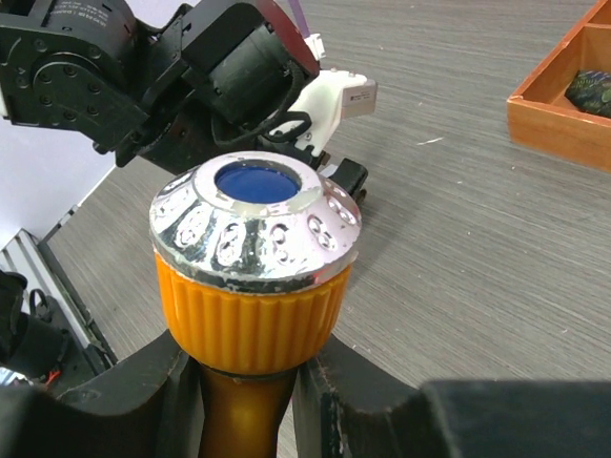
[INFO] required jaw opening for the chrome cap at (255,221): 3.8 centimeters
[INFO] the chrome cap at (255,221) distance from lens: 7.6 centimeters
